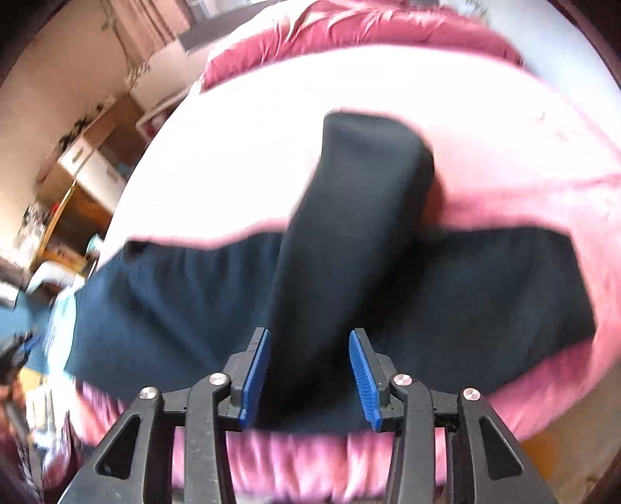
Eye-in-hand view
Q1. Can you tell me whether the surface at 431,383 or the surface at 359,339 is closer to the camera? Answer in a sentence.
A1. The surface at 359,339 is nearer.

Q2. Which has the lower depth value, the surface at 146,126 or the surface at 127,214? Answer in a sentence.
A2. The surface at 127,214 sits closer.

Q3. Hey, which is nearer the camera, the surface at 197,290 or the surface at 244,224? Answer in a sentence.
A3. The surface at 197,290 sits closer.

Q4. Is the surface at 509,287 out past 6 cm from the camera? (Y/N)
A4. Y.

